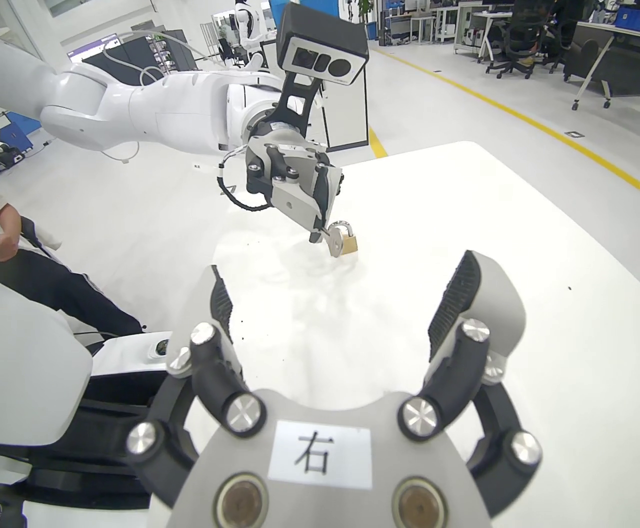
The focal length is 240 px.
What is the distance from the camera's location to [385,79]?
12.069 ft

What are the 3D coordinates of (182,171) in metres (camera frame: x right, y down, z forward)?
(-1.565, -0.845, 2.426)

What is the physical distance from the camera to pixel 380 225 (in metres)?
0.416

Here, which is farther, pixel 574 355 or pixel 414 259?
pixel 414 259

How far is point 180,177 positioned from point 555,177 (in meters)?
3.143

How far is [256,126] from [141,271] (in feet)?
5.590

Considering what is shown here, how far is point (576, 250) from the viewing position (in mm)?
310

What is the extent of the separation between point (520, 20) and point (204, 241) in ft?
14.792

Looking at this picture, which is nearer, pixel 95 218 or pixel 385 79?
pixel 95 218

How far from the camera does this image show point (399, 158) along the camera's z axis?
55.7 cm

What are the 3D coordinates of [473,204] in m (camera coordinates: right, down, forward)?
(0.245, -0.081, 0.408)

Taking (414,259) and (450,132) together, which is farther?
(450,132)

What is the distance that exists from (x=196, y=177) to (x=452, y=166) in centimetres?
244.7

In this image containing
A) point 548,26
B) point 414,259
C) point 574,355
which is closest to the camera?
point 574,355

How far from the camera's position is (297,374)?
270 mm

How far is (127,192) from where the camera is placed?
2318mm

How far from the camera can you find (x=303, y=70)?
0.189 meters

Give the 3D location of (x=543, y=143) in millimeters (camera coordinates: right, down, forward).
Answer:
(1720, -874, 1857)

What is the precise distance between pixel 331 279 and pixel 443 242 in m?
0.178

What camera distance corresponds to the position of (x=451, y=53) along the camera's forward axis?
444.7 cm

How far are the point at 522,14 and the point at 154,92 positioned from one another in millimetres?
4525

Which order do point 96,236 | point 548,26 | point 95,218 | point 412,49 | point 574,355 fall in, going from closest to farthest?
point 574,355 < point 96,236 < point 95,218 < point 548,26 < point 412,49

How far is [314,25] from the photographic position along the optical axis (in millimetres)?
165
